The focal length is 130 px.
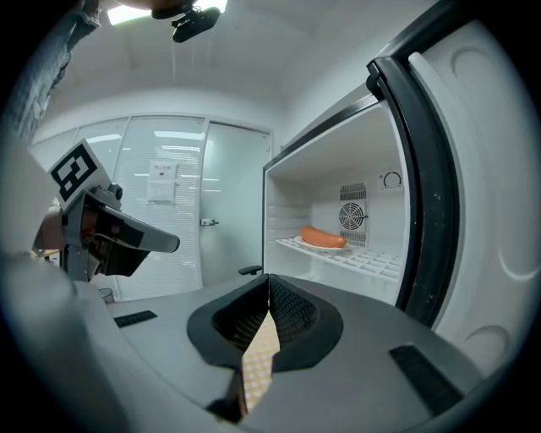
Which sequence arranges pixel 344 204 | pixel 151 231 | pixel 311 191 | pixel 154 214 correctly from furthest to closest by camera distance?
1. pixel 154 214
2. pixel 311 191
3. pixel 344 204
4. pixel 151 231

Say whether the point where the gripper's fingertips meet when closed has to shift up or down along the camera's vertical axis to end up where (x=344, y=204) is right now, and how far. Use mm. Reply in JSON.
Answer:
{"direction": "up", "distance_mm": 81}

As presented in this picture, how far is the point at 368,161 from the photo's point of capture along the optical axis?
0.869 ft

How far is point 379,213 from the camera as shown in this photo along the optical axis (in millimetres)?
280

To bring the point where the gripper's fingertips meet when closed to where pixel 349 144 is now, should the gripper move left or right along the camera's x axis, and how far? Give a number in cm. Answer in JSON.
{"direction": "right", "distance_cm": 16.1}

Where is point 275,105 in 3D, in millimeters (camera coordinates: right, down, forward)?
(90, -1805, 1784)

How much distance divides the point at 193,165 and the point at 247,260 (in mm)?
1340

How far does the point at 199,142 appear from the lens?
133.4cm

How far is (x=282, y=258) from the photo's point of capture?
0.446m

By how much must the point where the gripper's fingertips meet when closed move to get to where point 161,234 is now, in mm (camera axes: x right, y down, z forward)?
(-127, -26, 21)

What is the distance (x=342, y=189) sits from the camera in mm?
386

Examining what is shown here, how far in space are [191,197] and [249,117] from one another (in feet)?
4.486

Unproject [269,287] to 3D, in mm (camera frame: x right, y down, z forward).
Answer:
(-1, 65, 101)

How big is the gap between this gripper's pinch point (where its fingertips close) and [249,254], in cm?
160.8

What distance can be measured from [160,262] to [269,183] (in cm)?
155.5

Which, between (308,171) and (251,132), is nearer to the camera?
(308,171)

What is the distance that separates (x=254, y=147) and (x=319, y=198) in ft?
5.055

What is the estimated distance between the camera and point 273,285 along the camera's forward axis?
0.098 meters

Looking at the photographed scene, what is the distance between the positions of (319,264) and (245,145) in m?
1.700

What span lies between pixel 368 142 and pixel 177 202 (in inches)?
62.92

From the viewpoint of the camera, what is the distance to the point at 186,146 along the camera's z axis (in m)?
1.268

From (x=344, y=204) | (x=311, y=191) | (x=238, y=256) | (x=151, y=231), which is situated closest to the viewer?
(x=151, y=231)

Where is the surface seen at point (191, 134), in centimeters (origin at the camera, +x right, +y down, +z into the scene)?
(-97.1, -95.7, 128.7)

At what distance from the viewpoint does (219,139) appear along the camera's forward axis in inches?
57.72

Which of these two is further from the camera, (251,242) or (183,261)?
(251,242)

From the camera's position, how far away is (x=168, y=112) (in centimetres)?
110.4

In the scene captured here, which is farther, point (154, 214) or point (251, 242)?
point (251, 242)
